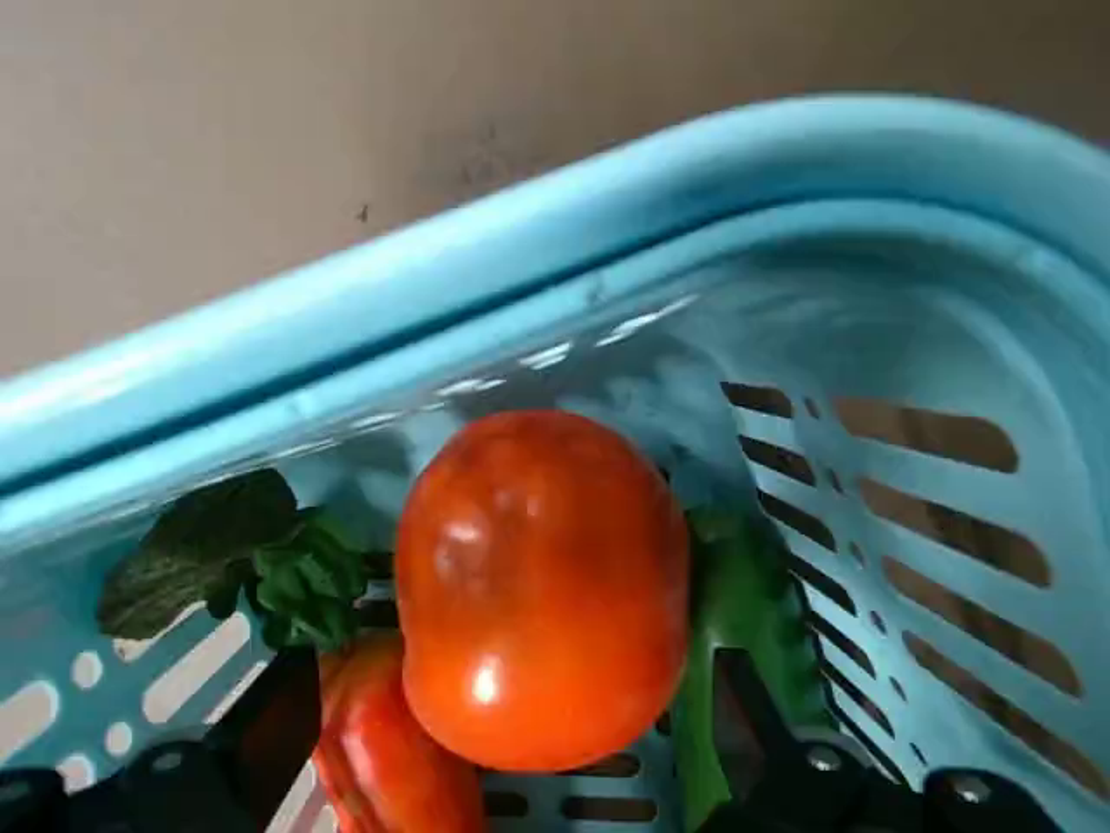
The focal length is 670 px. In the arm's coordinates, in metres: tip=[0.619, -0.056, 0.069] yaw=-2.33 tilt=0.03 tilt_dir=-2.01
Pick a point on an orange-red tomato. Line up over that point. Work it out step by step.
Orange-red tomato: pixel (540, 580)
Where the gripper would land: (520, 654)
Gap right in the picture ~ 0.004 m
Gap up in the picture ~ 0.023 m
Picture right, in the arm's axes = (cos(yaw), sin(yaw)) = (cos(-2.33), sin(-2.33)) = (-0.688, -0.725)
Picture up, in the arm's axes = (-sin(yaw), cos(yaw)) = (0.725, -0.688)
Move = gap right * picture right + gap up * picture up = 0.004 * (-0.688, -0.725) + 0.023 * (0.725, -0.688) = (0.014, -0.019) m
New position = tip + move = (0.619, -0.056) + (0.014, -0.019) = (0.633, -0.075) m
Length of the move = sqrt(0.014**2 + (-0.019)**2) = 0.024 m
Lined up before moving (within 0.02 m)? 0.024 >= 0.02, so no
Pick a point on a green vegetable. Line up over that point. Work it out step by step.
Green vegetable: pixel (737, 608)
Where the gripper would land: (520, 654)
Gap right in the picture ~ 0.059 m
Gap up in the picture ~ -0.001 m
Picture right, in the arm's axes = (cos(yaw), sin(yaw)) = (cos(-2.33), sin(-2.33)) = (-0.688, -0.725)
Picture up, in the arm's axes = (-sin(yaw), cos(yaw)) = (0.725, -0.688)
Move = gap right * picture right + gap up * picture up = 0.059 * (-0.688, -0.725) + (-0.001) * (0.725, -0.688) = (-0.041, -0.042) m
New position = tip + move = (0.619, -0.056) + (-0.041, -0.042) = (0.578, -0.098) m
Length of the move = sqrt((-0.041)**2 + (-0.042)**2) = 0.059 m
Lined up before moving (within 0.02 m)? 0.059 >= 0.02, so no
